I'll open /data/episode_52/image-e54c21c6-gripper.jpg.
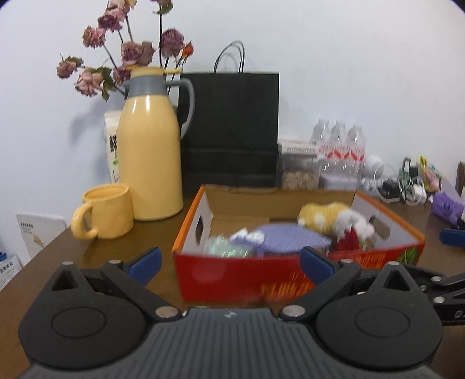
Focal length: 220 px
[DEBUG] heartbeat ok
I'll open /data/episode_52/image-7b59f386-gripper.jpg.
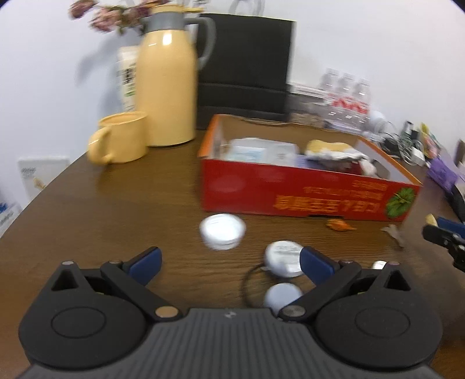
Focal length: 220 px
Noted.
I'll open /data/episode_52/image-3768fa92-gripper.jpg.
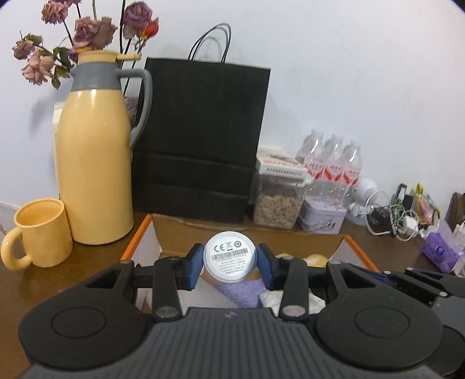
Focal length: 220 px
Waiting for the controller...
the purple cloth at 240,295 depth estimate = 244 millimetres.
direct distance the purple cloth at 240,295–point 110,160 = 266 millimetres.
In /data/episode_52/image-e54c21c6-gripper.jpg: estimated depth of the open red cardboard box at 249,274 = 207 millimetres.
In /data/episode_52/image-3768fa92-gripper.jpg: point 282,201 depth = 452 millimetres.
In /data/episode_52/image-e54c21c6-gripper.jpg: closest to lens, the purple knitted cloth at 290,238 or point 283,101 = The purple knitted cloth at 290,238.
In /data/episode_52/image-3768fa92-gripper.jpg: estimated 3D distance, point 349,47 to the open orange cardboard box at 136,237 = 669 millimetres.
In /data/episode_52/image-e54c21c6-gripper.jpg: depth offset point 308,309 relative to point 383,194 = -561 millimetres.
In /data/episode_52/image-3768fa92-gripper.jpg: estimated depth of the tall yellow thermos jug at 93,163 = 273 millimetres.
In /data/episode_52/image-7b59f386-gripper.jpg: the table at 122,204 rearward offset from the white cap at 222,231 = 49 millimetres.
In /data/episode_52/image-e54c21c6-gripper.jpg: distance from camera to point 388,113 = 601 millimetres.
